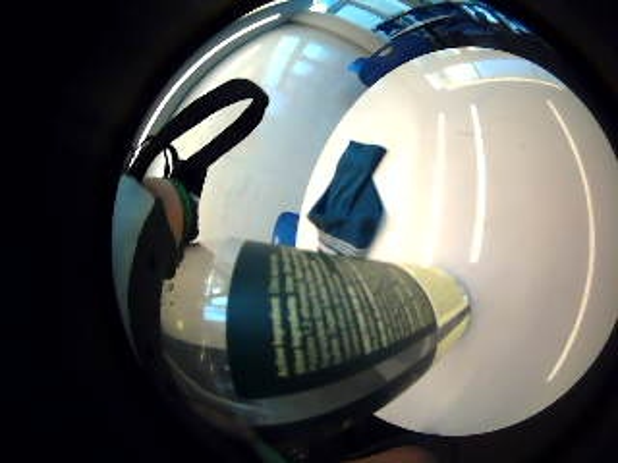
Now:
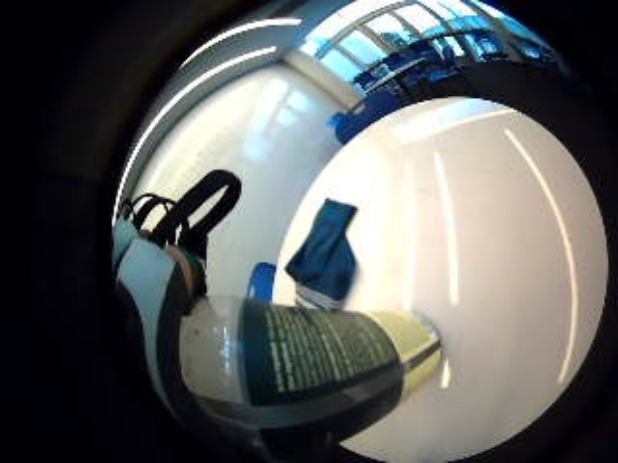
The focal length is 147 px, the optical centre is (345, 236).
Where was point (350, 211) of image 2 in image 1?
[379, 152]
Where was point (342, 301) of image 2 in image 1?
[366, 251]
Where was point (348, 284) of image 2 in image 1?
[373, 232]
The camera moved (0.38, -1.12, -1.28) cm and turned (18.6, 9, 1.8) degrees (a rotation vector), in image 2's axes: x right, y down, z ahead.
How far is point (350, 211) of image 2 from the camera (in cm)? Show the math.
Match in image 1: (379, 152)
Lens distortion: too large to triangulate
Depth ≈ 24.3 cm
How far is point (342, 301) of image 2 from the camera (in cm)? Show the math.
Match in image 1: (366, 251)
Lens distortion: small
Corrected for the turn = (366, 251) rotated by (-18.6, -9, -1.8) degrees = (345, 302)
Disparity in x = 345 - 342 = 3 px, too small to triangulate
Depth ≈ 19.8 cm
